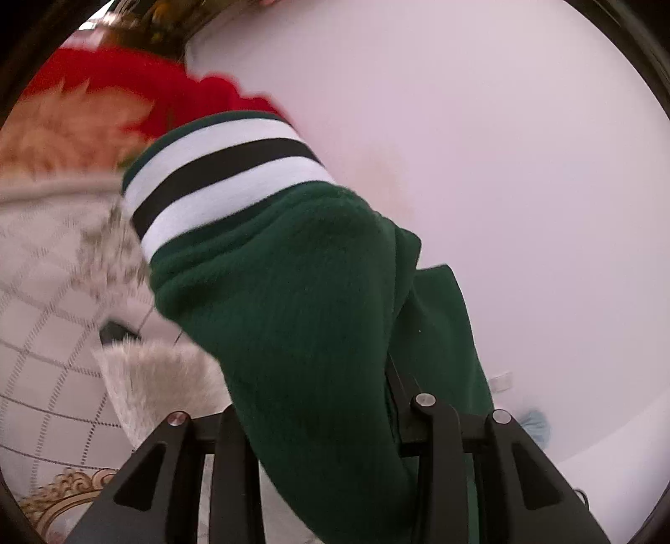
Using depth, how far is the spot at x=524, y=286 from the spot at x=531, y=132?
Approximately 20.3 inches.

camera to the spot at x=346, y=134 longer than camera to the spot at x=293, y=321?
Yes.

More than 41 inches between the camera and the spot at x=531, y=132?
No.

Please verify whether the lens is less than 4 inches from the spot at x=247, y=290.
Yes.

